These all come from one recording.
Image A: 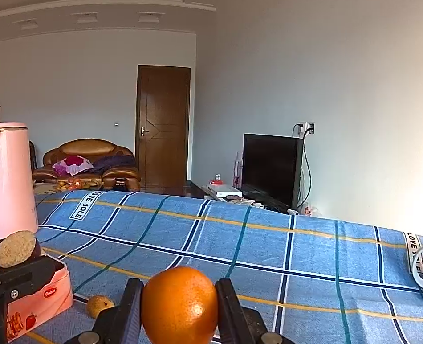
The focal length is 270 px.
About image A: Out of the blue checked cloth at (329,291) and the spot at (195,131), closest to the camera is the blue checked cloth at (329,291).
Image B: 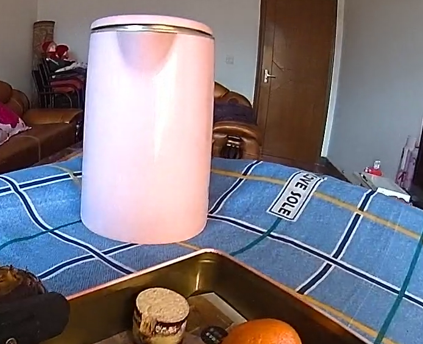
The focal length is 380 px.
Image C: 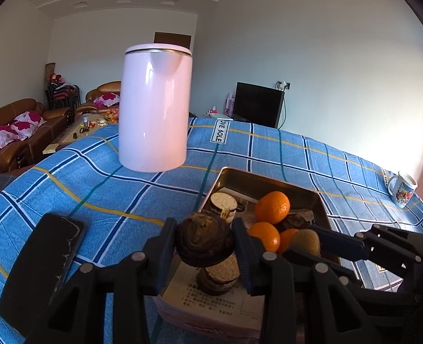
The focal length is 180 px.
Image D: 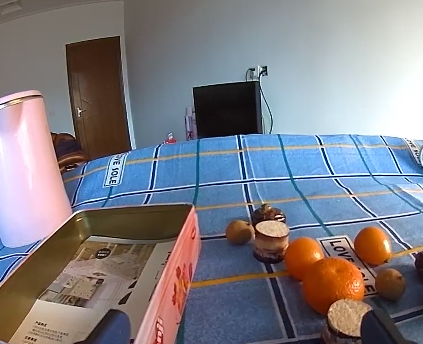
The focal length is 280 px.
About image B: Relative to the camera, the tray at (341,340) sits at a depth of 0.19 m.
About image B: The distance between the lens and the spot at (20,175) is 0.41 m.
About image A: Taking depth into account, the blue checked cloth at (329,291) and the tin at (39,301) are 0.35 m apart.
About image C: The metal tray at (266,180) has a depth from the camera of 0.24 m.
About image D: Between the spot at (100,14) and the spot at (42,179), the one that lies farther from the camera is the spot at (100,14).
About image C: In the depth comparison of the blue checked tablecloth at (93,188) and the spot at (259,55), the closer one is the blue checked tablecloth at (93,188).
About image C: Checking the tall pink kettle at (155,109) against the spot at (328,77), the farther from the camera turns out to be the spot at (328,77).
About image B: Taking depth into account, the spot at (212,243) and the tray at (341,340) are 0.19 m apart.
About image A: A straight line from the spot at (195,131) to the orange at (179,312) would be 4.43 m long.
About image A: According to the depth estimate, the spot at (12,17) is 2.74 m from the camera.
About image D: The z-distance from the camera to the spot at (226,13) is 1.98 m.
